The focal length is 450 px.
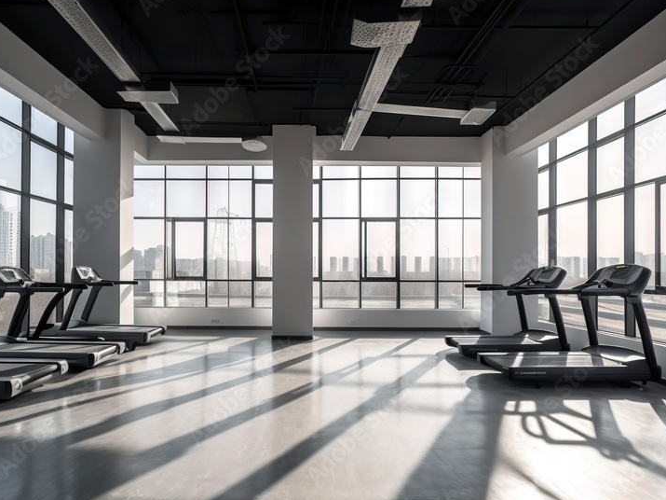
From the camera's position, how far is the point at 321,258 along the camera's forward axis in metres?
10.5

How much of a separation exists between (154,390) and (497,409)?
349 centimetres

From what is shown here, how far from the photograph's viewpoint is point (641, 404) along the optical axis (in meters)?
4.81

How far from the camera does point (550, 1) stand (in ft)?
17.0

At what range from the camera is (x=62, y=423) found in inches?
140

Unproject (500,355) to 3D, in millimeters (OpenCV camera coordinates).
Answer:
(2152, 1387, 6088)

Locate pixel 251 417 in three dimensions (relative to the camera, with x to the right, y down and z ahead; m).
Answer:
(-0.73, 1.48, 3.90)

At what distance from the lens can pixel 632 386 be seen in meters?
5.56

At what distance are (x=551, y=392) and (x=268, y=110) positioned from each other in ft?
20.3

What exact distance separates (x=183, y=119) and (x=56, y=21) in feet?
11.6

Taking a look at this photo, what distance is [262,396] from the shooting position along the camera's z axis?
4552 millimetres

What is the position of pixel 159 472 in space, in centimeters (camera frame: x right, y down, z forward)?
(-111, 142, 274)

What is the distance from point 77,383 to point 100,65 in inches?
176

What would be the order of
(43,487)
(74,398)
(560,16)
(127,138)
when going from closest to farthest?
(43,487), (74,398), (560,16), (127,138)

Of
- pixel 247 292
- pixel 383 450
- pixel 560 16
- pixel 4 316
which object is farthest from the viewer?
pixel 247 292

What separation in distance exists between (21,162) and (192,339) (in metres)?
4.15

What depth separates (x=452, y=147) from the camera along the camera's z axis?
993 cm

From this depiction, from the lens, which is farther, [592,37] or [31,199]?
[31,199]

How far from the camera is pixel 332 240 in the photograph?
10.6 meters

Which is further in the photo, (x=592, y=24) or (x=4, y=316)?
(x=4, y=316)

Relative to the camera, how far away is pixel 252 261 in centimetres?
1036

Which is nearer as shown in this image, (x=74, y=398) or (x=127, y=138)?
(x=74, y=398)

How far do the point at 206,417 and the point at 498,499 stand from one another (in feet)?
7.86
